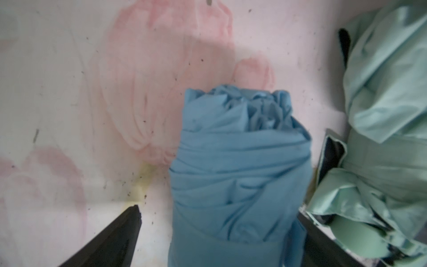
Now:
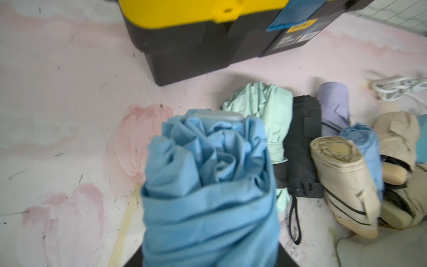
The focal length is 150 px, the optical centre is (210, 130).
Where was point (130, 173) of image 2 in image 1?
[132, 143]
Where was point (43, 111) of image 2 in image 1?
out of view
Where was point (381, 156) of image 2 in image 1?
out of view
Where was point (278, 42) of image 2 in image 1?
out of view
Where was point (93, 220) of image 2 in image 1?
[67, 211]
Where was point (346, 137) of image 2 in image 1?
out of view
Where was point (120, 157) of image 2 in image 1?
[113, 108]
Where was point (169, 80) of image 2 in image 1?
out of view
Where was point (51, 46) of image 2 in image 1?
out of view
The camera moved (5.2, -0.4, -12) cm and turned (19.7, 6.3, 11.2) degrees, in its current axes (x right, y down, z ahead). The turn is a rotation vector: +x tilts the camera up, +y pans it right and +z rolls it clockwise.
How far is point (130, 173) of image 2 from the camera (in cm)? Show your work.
Same point in image 1: (132, 143)
Lens distortion: small
With the camera's turn undone = (132, 143) rotated by (-19.7, -6.3, -11.2) degrees = (109, 222)
Parallax in y = 222 - 173 = 49 px
Pixels from centre = 222 - 130 = 92 px
Depth = (focal length × move down - pixels from centre × move ahead) / parallax = (150 × (-0.4) - 92 × (-12)) / 49 = (-60 - (-1104)) / 49 = 1044 / 49 = 21.3 cm
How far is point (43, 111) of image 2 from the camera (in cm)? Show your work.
Same point in image 1: out of view, so can't triangulate
Estimated depth ≈ 19.5 cm
